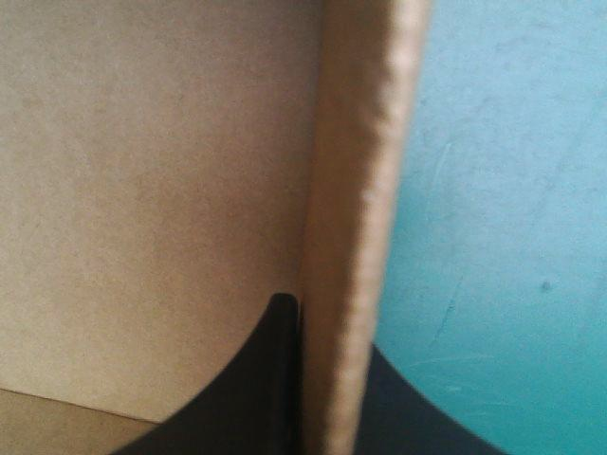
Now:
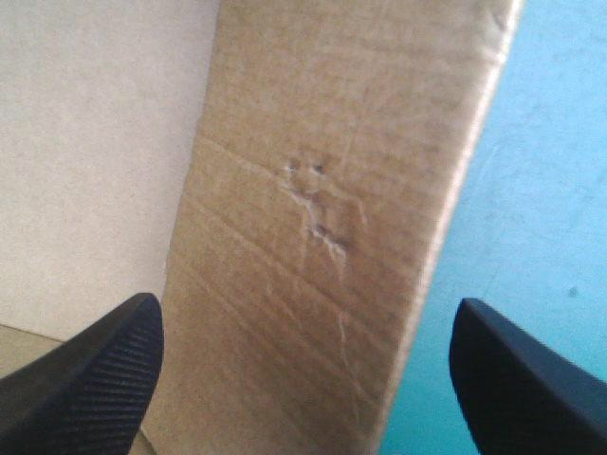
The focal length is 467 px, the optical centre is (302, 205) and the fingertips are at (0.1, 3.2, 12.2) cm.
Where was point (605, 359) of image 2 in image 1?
[585, 352]
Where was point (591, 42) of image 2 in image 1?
[533, 28]
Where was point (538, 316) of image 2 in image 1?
[512, 314]
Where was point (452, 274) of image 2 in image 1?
[418, 279]
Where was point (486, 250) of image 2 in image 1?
[450, 251]
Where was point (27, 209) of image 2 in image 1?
out of view
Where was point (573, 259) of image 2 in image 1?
[542, 252]
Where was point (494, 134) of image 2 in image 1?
[445, 131]
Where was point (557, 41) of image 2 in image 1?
[498, 31]
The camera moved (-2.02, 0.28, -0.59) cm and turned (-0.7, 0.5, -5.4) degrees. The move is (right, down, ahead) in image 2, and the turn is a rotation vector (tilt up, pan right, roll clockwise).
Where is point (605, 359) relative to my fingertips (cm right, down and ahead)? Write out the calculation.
In image 1: (585, 352)
Lens distortion: small
With the camera's turn undone = (585, 352) rotated by (0.7, -0.5, 5.4) degrees = (564, 371)
Parallax in x = 564 - 605 = -41 px
Pixels from centre = 564 - 302 = 262 px
Depth = (focal length · move right - pixels from centre · move ahead) / parallax = (467 · (-2.02) - 262 · (-0.59)) / (-41) = (-943.34 - (-154.58)) / (-41) = -788.76 / (-41) = 19.2 cm
Right of the camera ≈ 12.3 cm
Down from the camera ≈ 6.3 cm
Offset = (right, down, depth) - fingertips = (12.3, 6.3, 19.2) - (0.1, 3.2, 12.2) = (12.2, 3.1, 7.0) cm
If I closed now, would that point be between the fingertips? no
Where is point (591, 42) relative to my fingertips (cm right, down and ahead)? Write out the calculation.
In image 1: (533, 28)
Lens distortion: small
With the camera's turn undone = (533, 28) rotated by (0.7, -0.5, 5.4) degrees = (545, 45)
Parallax in x = 545 - 591 = -46 px
Pixels from centre = 545 - 302 = 243 px
Depth = (focal length · move right - pixels from centre · move ahead) / parallax = (467 · (-2.02) - 243 · (-0.59)) / (-46) = (-943.34 - (-143.37)) / (-46) = -799.97 / (-46) = 17.4 cm
Right of the camera ≈ 10.6 cm
Down from the camera ≈ -6.0 cm
Offset = (right, down, depth) - fingertips = (10.6, -6.0, 17.4) - (0.1, 3.2, 12.2) = (10.5, -9.2, 5.2) cm
If I closed now, would that point be between the fingertips? no
